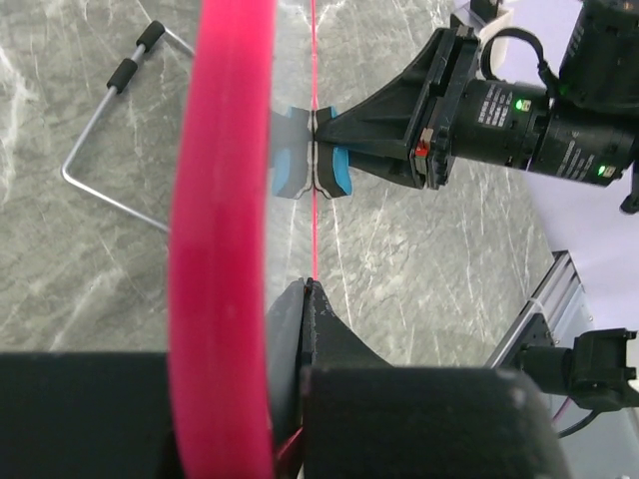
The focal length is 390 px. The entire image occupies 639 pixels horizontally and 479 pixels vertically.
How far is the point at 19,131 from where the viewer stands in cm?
24.6

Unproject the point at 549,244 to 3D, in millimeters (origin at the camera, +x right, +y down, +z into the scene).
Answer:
(443, 6, 741)

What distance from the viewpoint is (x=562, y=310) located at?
674mm

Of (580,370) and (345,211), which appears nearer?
(345,211)

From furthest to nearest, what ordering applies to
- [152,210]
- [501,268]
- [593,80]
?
[501,268] > [152,210] > [593,80]

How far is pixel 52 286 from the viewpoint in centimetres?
24.3

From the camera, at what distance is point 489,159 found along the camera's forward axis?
0.278m

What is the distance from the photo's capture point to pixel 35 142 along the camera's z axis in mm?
250

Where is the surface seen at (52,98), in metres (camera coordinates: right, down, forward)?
(-0.179, -0.097, 0.260)

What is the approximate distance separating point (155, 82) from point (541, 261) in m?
0.644

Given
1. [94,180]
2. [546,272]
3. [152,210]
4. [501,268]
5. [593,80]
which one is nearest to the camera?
[593,80]

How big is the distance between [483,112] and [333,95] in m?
0.202

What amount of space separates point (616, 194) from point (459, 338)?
40.6 cm

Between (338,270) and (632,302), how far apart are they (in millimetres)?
634

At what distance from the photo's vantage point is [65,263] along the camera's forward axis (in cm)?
24.9

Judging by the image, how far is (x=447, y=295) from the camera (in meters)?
0.487

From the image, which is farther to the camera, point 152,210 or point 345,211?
point 345,211

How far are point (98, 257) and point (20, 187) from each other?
2.45 inches

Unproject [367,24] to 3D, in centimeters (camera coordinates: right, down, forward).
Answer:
(6.2, -27.1, 48.2)

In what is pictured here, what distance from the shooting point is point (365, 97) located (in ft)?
1.494

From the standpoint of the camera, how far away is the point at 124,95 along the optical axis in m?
0.289

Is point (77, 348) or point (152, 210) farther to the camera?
point (152, 210)

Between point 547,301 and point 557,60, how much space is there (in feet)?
1.282
